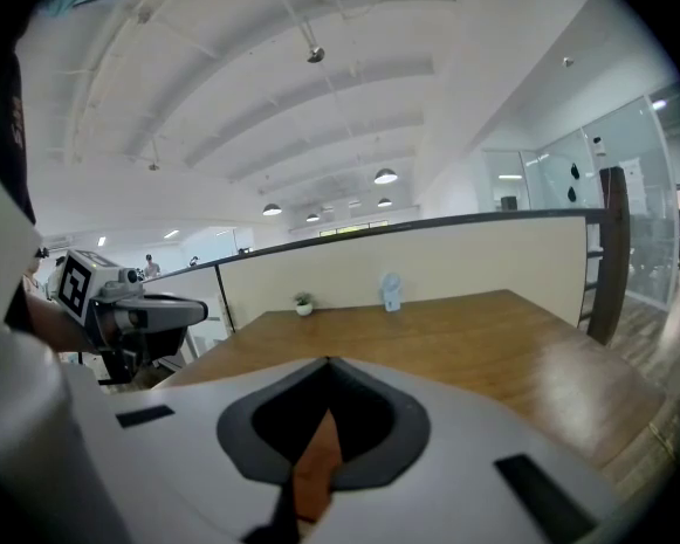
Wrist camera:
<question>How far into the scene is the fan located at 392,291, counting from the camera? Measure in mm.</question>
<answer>553</answer>
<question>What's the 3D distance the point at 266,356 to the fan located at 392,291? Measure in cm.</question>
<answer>41.6</answer>
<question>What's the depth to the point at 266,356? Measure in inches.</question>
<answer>16.1</answer>
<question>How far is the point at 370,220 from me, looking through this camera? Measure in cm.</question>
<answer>604.5</answer>
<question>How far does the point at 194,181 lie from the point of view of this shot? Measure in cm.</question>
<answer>320.6</answer>
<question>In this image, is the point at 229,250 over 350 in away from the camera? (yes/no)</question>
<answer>No.</answer>
